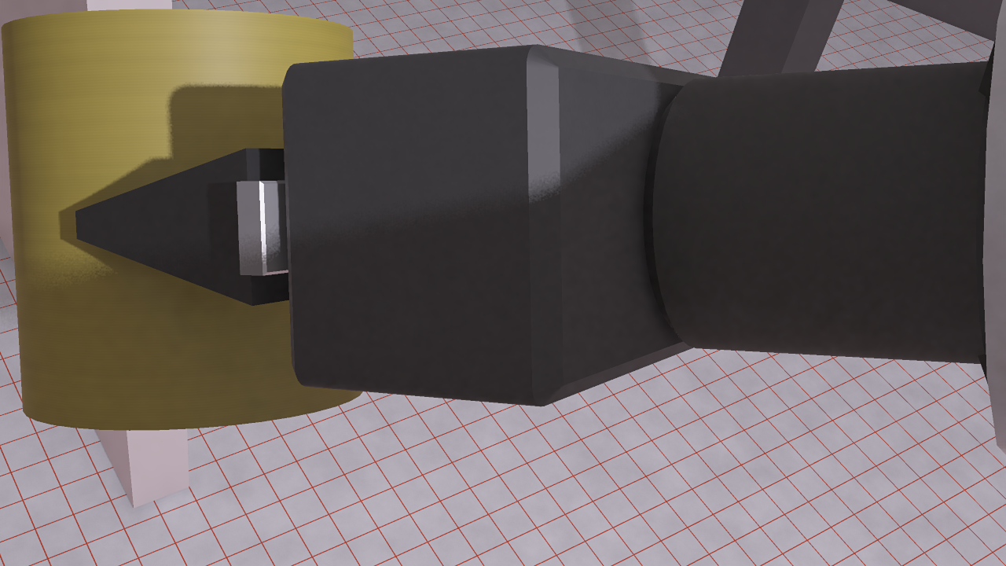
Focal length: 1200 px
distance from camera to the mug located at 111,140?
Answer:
The mug located at 111,140 sits about 24.2 centimeters away.
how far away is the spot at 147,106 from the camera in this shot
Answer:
I'd estimate 24.1 centimeters.
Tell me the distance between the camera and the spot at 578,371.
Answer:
About 19.0 centimeters.
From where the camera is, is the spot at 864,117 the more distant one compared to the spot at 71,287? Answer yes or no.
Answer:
no
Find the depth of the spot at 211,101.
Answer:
Estimated at 24.4 centimeters.
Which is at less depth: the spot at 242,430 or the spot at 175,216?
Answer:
The spot at 175,216 is closest.
